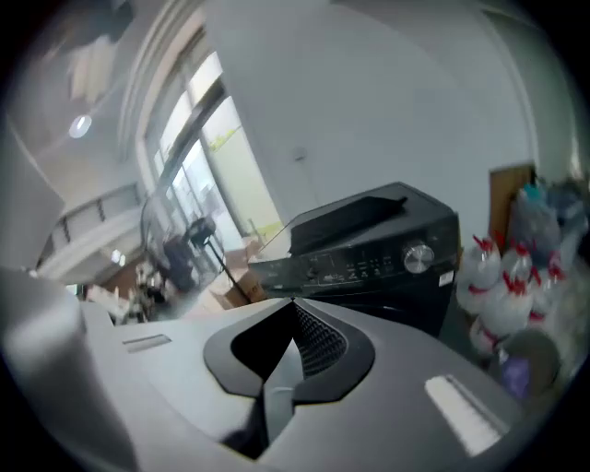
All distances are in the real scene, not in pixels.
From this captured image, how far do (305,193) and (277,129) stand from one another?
53.4 centimetres

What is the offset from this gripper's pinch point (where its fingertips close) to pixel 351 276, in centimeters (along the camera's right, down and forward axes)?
(13.3, 4.5, 18.7)

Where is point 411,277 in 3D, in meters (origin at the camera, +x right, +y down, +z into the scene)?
(0.249, 0.098, 0.240)

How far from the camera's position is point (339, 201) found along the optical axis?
711mm

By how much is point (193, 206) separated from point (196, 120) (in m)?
1.489

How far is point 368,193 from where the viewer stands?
0.593 m

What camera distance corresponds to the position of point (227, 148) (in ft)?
4.780

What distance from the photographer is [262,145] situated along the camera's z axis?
3.250ft

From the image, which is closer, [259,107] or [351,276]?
[351,276]

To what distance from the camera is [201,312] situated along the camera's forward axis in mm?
1778

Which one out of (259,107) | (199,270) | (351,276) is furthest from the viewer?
(199,270)

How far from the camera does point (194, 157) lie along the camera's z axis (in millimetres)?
1735

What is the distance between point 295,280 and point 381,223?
0.264 meters

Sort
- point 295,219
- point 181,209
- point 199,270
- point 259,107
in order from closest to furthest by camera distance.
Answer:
point 295,219, point 259,107, point 181,209, point 199,270

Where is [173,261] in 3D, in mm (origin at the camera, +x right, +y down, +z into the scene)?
(-2741, 648, 2498)

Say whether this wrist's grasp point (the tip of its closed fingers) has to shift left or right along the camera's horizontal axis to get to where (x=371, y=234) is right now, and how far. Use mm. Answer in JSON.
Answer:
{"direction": "right", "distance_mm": 162}

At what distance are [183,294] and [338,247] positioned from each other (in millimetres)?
4068

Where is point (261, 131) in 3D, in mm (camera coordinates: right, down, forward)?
(-274, -803, 943)

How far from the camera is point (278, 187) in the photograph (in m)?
1.097

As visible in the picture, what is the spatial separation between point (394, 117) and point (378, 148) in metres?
0.224

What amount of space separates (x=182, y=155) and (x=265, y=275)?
264.0 cm

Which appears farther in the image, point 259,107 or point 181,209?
point 181,209

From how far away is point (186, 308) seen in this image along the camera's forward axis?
2059 mm

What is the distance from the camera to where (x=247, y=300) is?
1.047 m

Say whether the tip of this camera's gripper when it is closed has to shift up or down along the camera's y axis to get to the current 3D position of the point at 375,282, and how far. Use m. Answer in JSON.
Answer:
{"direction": "down", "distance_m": 0.059}

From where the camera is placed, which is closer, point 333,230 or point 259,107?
point 333,230

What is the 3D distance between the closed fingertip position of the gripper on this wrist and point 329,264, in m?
0.215
